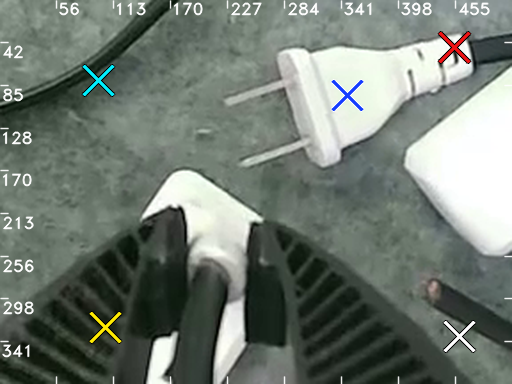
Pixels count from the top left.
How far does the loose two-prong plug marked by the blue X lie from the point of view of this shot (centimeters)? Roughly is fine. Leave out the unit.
16
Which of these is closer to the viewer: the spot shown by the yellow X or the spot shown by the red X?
spot shown by the yellow X
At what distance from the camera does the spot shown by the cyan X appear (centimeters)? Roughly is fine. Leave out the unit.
17
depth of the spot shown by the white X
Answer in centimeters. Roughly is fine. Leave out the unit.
17
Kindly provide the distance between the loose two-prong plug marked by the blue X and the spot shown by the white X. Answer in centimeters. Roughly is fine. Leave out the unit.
5
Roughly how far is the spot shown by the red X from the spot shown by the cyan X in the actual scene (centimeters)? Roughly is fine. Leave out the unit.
8
